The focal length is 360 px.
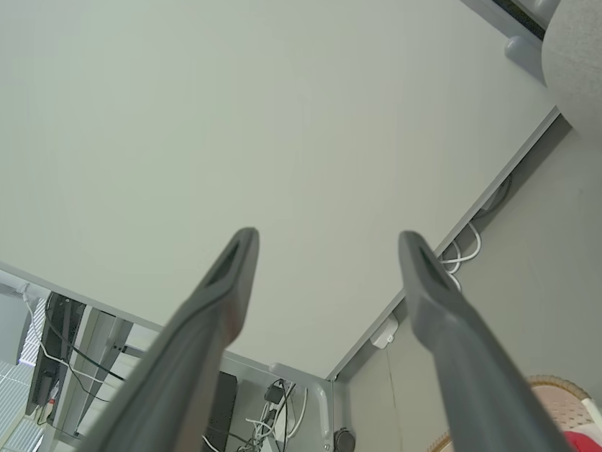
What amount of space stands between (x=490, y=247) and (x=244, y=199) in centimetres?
55.6

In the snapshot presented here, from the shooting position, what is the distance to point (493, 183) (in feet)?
2.379

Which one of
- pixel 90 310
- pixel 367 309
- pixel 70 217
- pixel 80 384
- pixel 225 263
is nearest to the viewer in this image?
pixel 225 263

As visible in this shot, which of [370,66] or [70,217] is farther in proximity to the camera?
[70,217]

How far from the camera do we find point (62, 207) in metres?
0.789

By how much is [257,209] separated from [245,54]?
308mm

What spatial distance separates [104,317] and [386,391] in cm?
91.6

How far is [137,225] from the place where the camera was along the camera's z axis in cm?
80.6

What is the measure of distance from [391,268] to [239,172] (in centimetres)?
42.1

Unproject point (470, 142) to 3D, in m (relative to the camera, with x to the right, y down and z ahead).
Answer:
(0.344, -0.170, 0.685)

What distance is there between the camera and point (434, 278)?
8.4 cm

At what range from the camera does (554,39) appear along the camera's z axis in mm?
332

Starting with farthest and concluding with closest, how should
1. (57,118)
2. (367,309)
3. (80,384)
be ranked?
1. (80,384)
2. (367,309)
3. (57,118)

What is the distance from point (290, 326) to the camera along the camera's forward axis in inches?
37.11

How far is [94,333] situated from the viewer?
1.174m

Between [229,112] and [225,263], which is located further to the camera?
[229,112]

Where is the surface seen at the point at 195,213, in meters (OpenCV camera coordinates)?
(-0.229, -0.028, 0.786)

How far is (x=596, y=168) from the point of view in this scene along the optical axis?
23.15 inches

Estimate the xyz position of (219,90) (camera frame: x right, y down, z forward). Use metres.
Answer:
(-0.151, -0.250, 0.657)

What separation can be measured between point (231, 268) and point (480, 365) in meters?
0.060

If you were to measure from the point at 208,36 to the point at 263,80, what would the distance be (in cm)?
11.5

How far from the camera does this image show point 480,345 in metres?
0.065

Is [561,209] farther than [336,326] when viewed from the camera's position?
No
